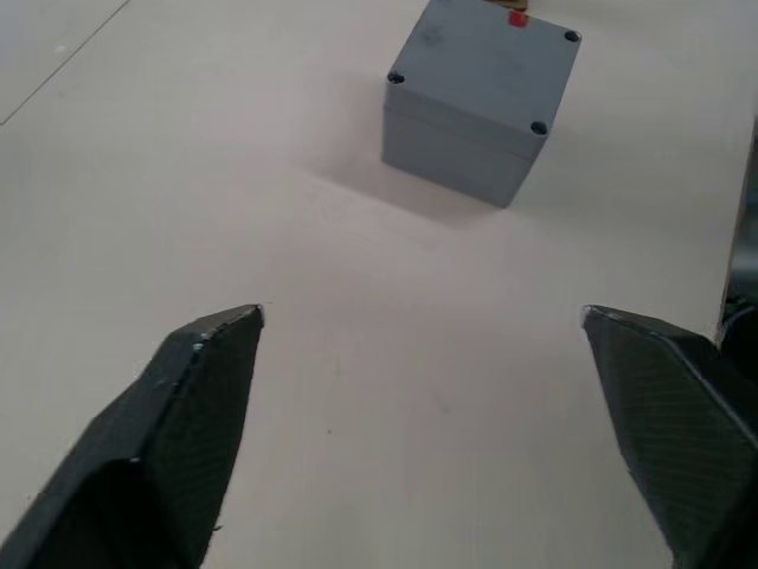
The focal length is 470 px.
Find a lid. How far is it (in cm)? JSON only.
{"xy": [486, 64], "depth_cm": 21.5}
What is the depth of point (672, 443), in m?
0.070
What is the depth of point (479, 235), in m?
0.240
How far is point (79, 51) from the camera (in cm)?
27.8
